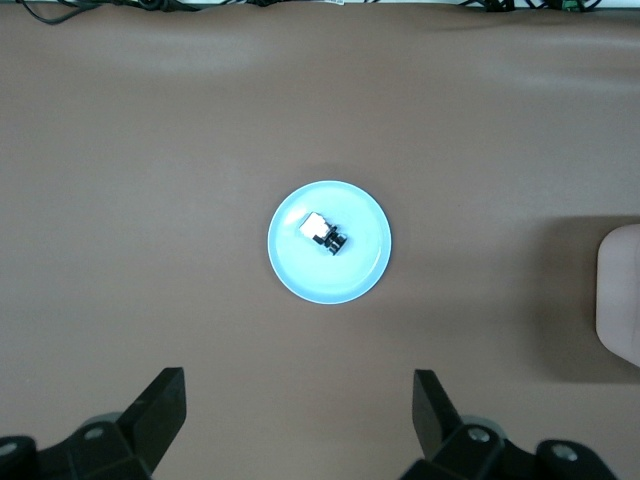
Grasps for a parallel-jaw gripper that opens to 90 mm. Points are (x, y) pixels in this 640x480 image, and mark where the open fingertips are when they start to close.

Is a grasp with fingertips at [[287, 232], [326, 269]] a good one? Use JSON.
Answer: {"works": false, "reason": "misses"}

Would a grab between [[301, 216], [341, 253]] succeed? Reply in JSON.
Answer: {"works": true}

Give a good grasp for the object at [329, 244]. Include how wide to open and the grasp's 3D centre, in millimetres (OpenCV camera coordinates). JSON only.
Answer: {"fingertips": [[313, 248], [334, 216]], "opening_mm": 58, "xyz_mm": [1, -18, 595]}

